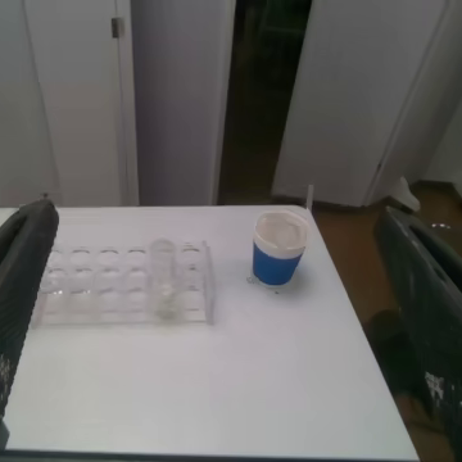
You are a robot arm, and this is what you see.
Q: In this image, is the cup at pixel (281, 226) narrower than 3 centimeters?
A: no
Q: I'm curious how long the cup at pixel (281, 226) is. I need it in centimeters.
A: At its longest, the cup at pixel (281, 226) measures roughly 10.6 centimeters.
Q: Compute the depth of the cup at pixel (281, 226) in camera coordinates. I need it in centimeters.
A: The range from the camera to the cup at pixel (281, 226) is 57.2 centimeters.
